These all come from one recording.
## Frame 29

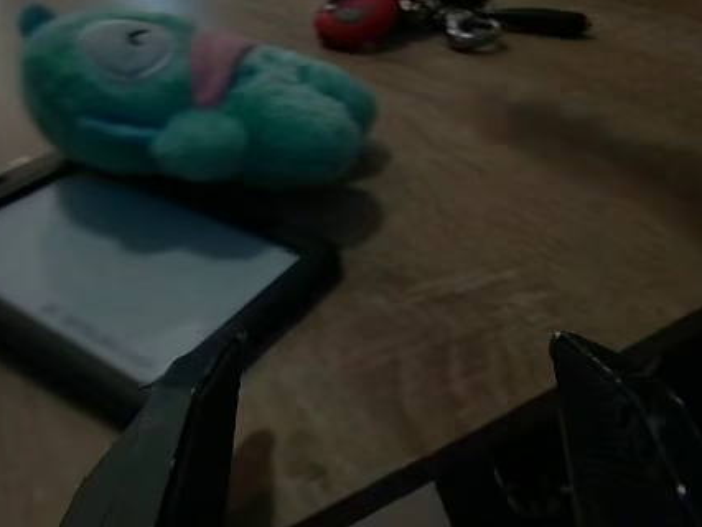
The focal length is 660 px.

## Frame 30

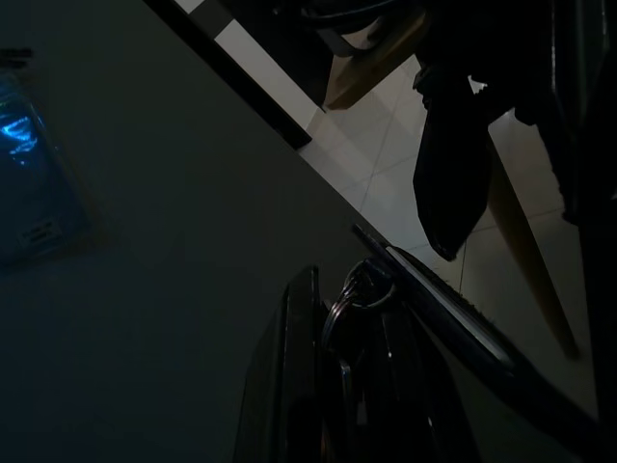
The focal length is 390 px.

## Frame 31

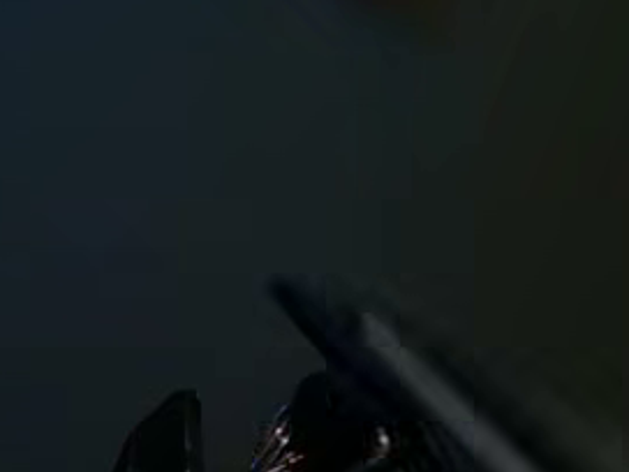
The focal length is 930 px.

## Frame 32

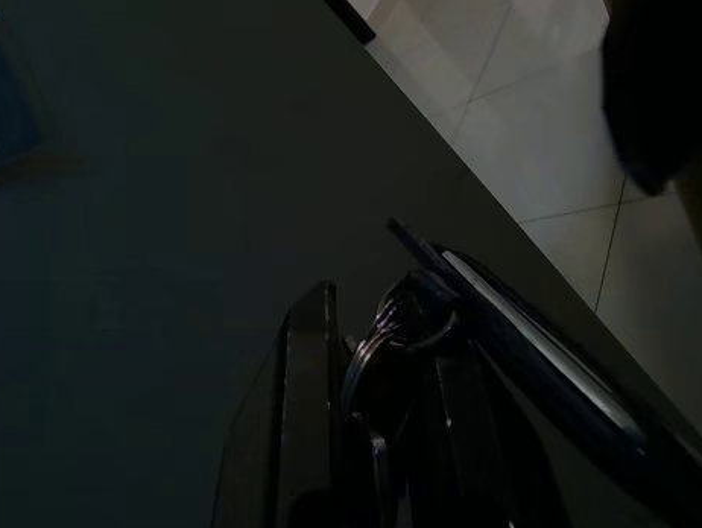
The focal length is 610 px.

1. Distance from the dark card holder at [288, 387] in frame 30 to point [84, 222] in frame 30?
Somewhere around 0.227 meters.
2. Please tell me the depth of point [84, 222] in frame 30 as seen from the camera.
Approximately 0.243 meters.
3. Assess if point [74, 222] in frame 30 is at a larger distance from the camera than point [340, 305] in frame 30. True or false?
true
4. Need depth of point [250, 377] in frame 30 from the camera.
It's roughly 0.078 meters from the lens.
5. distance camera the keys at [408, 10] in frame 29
I'd say 0.333 meters.
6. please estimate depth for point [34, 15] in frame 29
0.194 meters, roughly.
